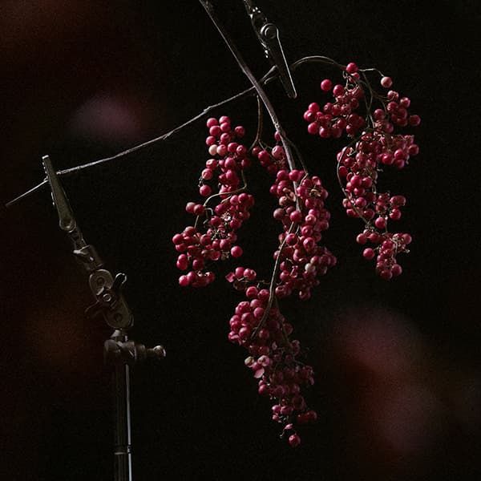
In person, which is bigger, the red berry cluster at (x=368, y=159) or the thin twig at (x=178, y=129)?
thin twig

How far away does the thin twig at (x=178, y=129) sit from the point where this was shot (metres)? Just the number.
0.520

Checking: how far is the red berry cluster at (x=368, y=159) from my camera right now (metres)? Just the number.
0.502

